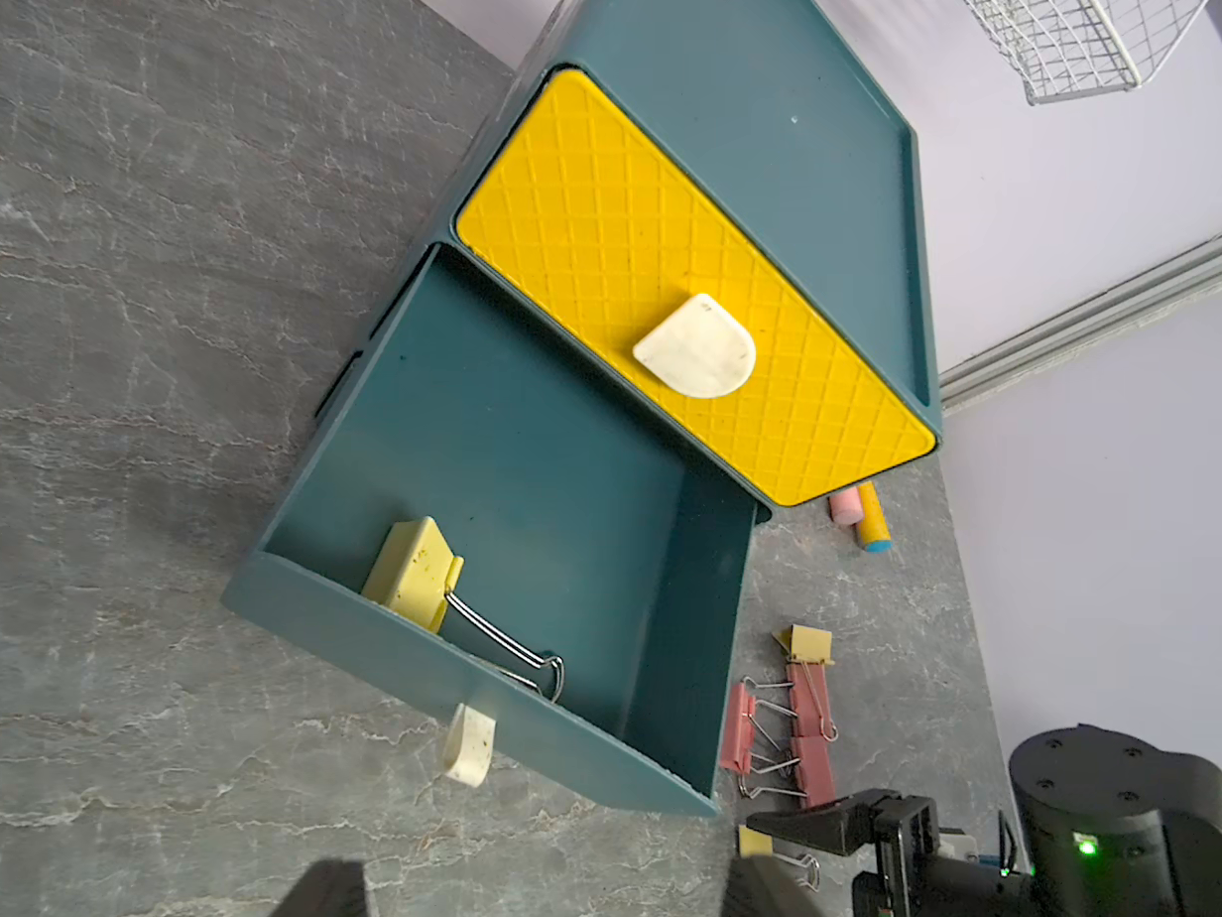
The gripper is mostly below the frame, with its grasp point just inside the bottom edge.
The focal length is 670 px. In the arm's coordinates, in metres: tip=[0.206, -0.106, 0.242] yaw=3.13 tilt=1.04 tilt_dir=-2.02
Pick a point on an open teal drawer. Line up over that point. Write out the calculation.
Open teal drawer: pixel (553, 463)
Going straight down, the gripper lands at: (192, 859)
Gap right in the image ≈ 0.113 m
Gap up in the image ≈ 0.162 m
Image right, in the arm's axes = (cos(yaw), sin(yaw)) = (cos(3.13), sin(3.13)) = (-1.000, 0.012)
Image up, in the arm's axes = (-sin(yaw), cos(yaw)) = (-0.012, -1.000)
Move = gap right × image right + gap up × image up = 0.113 × (-1.000, 0.012) + 0.162 × (-0.012, -1.000) = (-0.115, -0.161) m
Goal = tip + move = (0.206, -0.106) + (-0.115, -0.161) = (0.091, -0.267) m
Distance to move = √((-0.115)² + (-0.161)²) = 0.198 m
Lined up before moving (within 0.02 m)? 0.198 ≥ 0.02, so no
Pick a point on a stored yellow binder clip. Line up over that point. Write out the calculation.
Stored yellow binder clip: pixel (413, 570)
Going straight down, the gripper lands at: (192, 859)
Gap right in the image ≈ 0.040 m
Gap up in the image ≈ 0.093 m
Image right, in the arm's axes = (cos(yaw), sin(yaw)) = (cos(3.13), sin(3.13)) = (-1.000, 0.012)
Image up, in the arm's axes = (-sin(yaw), cos(yaw)) = (-0.012, -1.000)
Move = gap right × image right + gap up × image up = 0.040 × (-1.000, 0.012) + 0.093 × (-0.012, -1.000) = (-0.041, -0.093) m
Goal = tip + move = (0.206, -0.106) + (-0.041, -0.093) = (0.165, -0.199) m
Distance to move = √((-0.041)² + (-0.093)²) = 0.102 m
Lined up before moving (within 0.02 m)? 0.102 ≥ 0.02, so no
